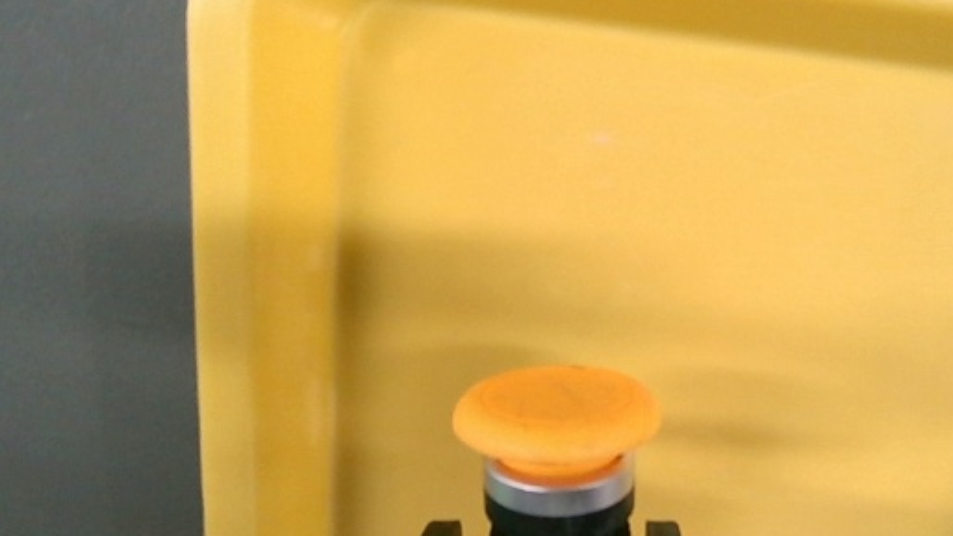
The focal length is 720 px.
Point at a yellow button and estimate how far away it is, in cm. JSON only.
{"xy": [560, 421], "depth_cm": 13.3}
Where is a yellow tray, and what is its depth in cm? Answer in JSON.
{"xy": [827, 177], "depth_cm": 18.9}
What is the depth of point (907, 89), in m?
0.182
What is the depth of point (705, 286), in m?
0.198
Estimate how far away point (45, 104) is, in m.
0.195
